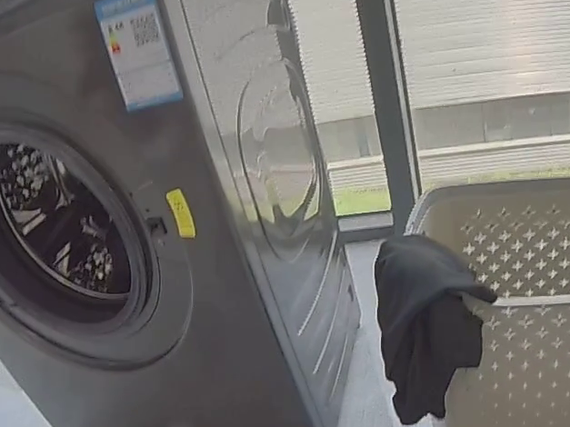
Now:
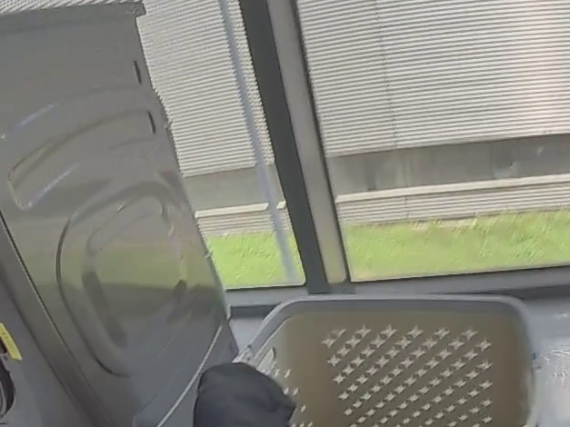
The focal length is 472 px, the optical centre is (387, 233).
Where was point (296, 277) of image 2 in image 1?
[368, 203]
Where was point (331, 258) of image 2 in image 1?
[412, 177]
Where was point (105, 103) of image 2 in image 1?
out of view
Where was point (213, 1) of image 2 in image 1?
out of view
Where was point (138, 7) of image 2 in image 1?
out of view
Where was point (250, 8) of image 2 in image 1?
out of view
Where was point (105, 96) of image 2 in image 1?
out of view
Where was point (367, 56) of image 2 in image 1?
out of view
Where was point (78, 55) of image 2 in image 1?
out of view
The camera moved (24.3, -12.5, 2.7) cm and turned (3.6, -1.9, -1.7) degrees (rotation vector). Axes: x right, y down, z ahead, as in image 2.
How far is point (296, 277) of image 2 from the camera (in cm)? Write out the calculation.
Same point in image 1: (368, 203)
Lens distortion: small
With the camera's turn undone = (368, 203) rotated by (-3.6, 1.9, 1.7) degrees = (384, 232)
Shift in x = 384 - 296 = 88 px
Pixels from centre = 384 - 387 = -3 px
Depth = (focal length * move right - pixels from centre * move ahead) / shift = (472 * 24.3 - (-3) * 2.7) / 88 = (11469.6 - (-8.1)) / 88 = 11477.7 / 88 = 130.4 cm
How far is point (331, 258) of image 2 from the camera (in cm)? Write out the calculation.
Same point in image 1: (412, 177)
Lens distortion: small
With the camera's turn undone = (412, 177) rotated by (-3.6, 1.9, 1.7) degrees = (429, 208)
Shift in x = 429 - 331 = 98 px
Pixels from centre = 429 - 387 = 42 px
Depth = (focal length * move right - pixels from centre * move ahead) / shift = (472 * 24.3 - 42 * 2.7) / 98 = (11469.6 - 113.4) / 98 = 11356.2 / 98 = 115.9 cm
